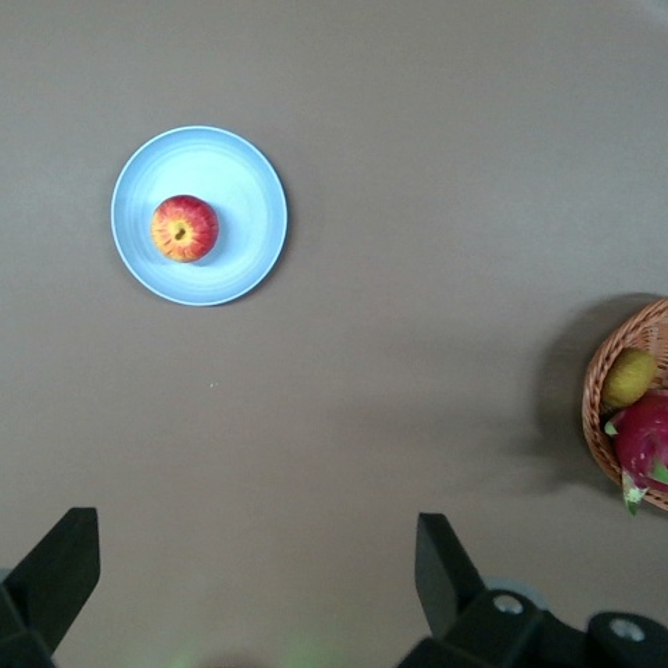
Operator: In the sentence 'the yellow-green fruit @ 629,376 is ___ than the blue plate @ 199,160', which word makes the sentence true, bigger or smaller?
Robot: smaller
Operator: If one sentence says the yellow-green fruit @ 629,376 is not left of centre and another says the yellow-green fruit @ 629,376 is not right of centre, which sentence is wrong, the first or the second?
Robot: the second
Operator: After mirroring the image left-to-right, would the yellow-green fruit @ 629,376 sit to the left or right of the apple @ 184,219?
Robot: left
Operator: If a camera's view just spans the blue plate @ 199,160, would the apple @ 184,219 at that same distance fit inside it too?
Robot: yes
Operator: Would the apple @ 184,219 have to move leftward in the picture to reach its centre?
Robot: no
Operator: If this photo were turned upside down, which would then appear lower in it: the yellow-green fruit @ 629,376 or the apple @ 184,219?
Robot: the apple
